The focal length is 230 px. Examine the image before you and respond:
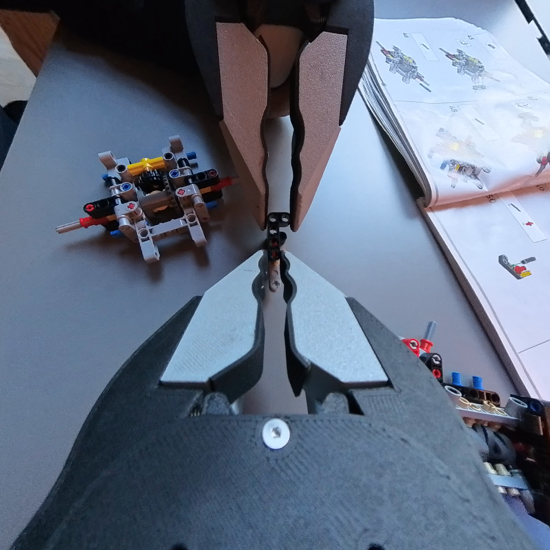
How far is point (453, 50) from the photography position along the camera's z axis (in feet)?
0.919

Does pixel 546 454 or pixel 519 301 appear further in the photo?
pixel 519 301

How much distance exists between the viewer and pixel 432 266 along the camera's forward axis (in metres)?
0.189

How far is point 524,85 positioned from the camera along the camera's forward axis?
0.254 meters

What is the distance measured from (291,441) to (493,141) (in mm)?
309

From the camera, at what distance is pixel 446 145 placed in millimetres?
214

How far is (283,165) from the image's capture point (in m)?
0.205

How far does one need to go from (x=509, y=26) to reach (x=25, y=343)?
0.637m

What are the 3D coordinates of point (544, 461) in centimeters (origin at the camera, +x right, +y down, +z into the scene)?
(12.8, 8.9, 11.0)

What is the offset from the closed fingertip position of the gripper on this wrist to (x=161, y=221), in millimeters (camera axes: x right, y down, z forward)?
(-84, -26, 19)

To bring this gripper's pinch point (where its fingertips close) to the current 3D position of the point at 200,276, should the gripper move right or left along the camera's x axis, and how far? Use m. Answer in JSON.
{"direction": "left", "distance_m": 0.053}

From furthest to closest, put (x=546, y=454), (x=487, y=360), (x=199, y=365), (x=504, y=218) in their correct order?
(x=504, y=218), (x=487, y=360), (x=546, y=454), (x=199, y=365)

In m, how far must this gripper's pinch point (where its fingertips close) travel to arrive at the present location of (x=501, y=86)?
0.333

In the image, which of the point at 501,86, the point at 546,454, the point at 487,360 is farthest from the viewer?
the point at 501,86

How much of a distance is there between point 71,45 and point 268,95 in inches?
9.74

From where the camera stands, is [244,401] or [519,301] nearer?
[244,401]

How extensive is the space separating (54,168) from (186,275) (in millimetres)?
137

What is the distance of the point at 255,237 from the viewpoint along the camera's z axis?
0.180m

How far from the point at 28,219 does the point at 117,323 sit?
103mm

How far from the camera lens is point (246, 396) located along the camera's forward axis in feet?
0.473

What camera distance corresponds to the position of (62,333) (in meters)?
0.144

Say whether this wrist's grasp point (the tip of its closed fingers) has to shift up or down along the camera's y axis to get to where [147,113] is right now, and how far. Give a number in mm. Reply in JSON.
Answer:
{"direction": "up", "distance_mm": 130}

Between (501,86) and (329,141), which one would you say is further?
(501,86)

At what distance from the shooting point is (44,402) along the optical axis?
0.132 meters

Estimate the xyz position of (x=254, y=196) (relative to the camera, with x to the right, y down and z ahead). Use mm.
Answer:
(-13, -48, 141)

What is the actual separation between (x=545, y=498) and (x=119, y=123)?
35.7 cm

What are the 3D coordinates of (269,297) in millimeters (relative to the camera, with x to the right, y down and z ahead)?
(-4, 16, 166)
